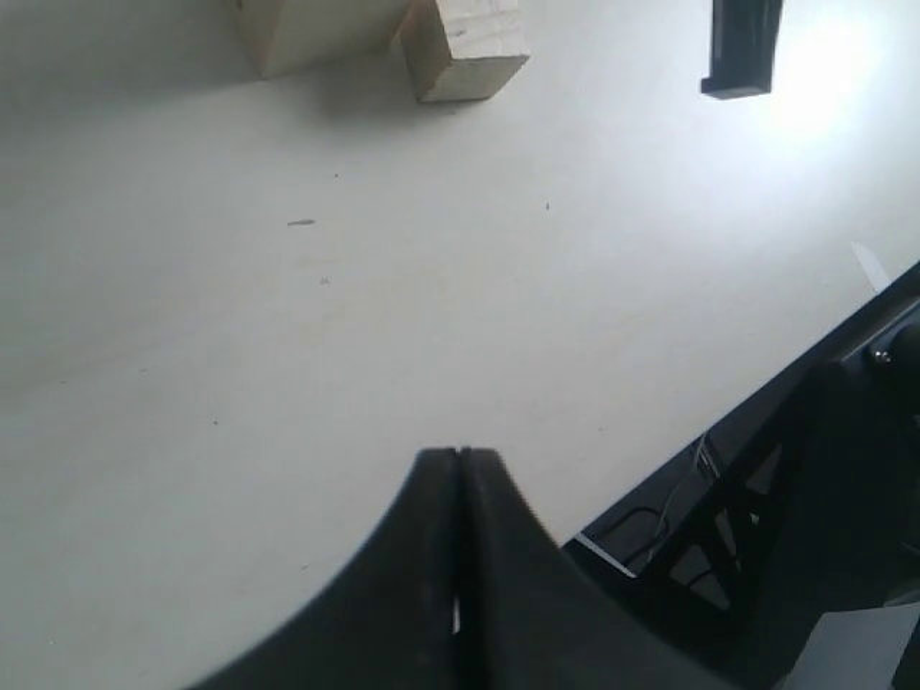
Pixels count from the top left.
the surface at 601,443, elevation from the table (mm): 0
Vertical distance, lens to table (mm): 345
